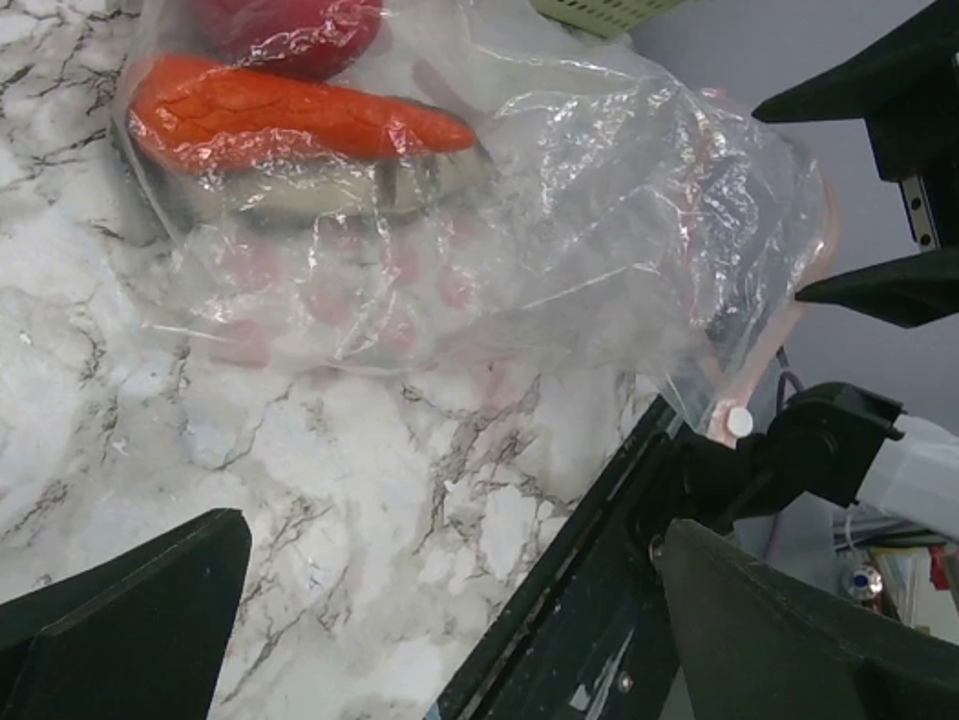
Which way, left or right, would I slide the gripper in a photo edit to move it toward the round red plastic tomato near x=296, y=37?
Answer: left
If you push the round red plastic tomato near x=296, y=37 sideways from its left side, as seen from the camera, does it move away from the gripper or toward the gripper?
Answer: toward the gripper
